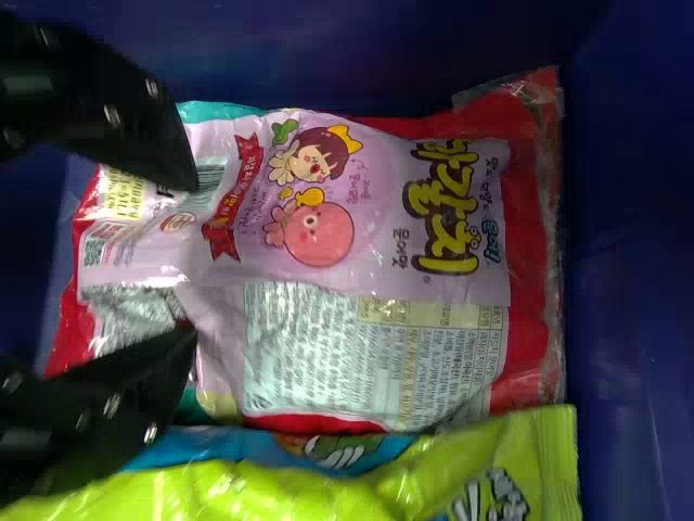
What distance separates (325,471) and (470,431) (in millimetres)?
55

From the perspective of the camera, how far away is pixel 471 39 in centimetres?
17.7

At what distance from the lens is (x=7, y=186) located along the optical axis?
0.721ft

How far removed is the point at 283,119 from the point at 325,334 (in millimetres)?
96

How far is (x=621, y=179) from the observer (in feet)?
0.506

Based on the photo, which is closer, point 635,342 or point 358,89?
point 635,342

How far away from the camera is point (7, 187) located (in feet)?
0.720

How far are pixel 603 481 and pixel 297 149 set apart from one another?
0.580ft

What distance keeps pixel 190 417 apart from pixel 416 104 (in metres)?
0.176

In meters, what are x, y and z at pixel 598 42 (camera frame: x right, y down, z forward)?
(0.098, -0.086, 0.169)

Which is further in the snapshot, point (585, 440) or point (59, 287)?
point (59, 287)

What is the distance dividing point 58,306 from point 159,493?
14.7 cm

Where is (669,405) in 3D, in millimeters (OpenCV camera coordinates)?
(99, 46, 132)

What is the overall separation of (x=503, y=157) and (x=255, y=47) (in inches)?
4.52

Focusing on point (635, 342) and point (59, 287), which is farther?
point (59, 287)

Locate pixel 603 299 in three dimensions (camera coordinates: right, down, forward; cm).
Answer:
(9.6, 1.6, 16.2)

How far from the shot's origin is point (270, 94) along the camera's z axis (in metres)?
0.207

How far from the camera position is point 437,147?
0.176 metres

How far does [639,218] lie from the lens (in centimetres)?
14.6

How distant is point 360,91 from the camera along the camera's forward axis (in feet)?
0.675

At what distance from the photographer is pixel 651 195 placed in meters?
0.141
